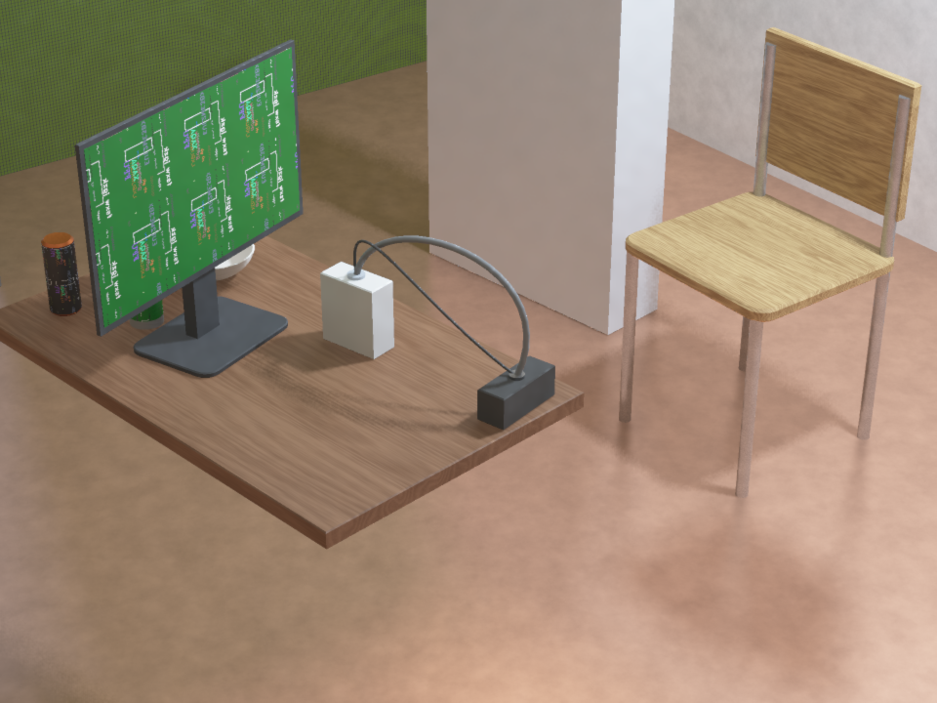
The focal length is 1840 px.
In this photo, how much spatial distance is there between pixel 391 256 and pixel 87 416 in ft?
3.445

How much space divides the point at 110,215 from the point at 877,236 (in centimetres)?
285.4

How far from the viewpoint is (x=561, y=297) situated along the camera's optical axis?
4631 millimetres

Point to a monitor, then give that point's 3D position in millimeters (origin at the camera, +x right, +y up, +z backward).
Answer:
(193, 209), at (-427, 221, -2869)

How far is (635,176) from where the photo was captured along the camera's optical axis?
14.448ft

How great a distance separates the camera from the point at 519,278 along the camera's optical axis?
4.722m

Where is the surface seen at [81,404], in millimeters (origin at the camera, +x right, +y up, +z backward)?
(-899, -124, -4284)

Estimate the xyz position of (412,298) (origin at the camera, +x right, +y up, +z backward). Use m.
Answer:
(-0.144, 0.137, -4.733)

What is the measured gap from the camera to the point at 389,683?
134.85 inches

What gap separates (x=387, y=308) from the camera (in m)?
2.932

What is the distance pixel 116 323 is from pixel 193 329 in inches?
8.47

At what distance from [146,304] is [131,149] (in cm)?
25.8

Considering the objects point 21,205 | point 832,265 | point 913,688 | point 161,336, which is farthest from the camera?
point 21,205

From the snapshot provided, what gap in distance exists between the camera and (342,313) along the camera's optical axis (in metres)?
2.949

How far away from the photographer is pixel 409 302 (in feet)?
15.468

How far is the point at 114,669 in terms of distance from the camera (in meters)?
3.462

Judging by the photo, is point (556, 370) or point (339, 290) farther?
point (556, 370)
